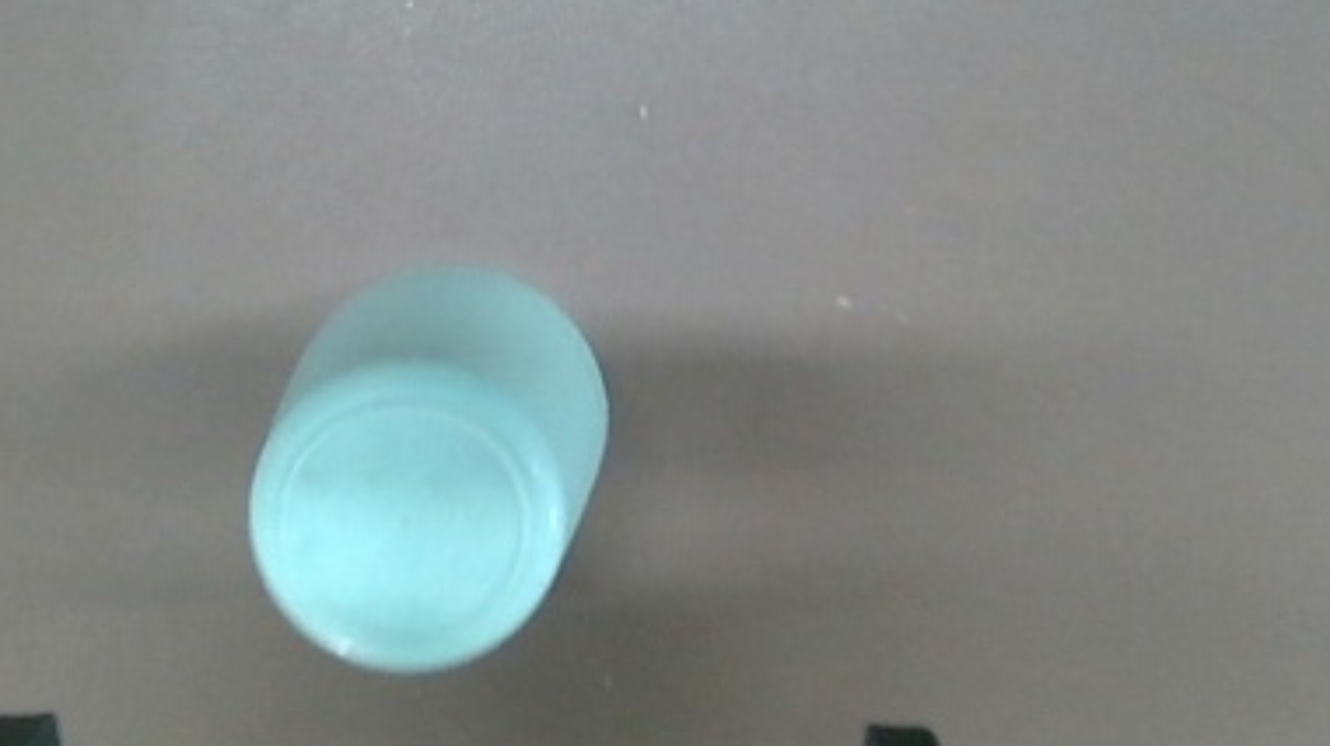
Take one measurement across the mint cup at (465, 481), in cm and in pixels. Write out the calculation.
Physical size ≈ 5.7 cm
Endpoints: (278, 410), (575, 524)
Apparent size = sqrt((575 - 278)^2 + (524 - 410)^2) = 318 px
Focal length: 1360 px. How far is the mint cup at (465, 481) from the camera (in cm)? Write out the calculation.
Depth = focal length * physical size / apparent size = 1360 * 5.7 / 318 = 24.4 cm
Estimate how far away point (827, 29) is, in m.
0.310
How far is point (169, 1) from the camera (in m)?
0.310
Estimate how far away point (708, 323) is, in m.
0.317
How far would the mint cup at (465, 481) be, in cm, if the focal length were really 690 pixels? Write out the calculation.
Depth = focal length * physical size / apparent size = 690 * 5.7 / 318 = 12.4 cm
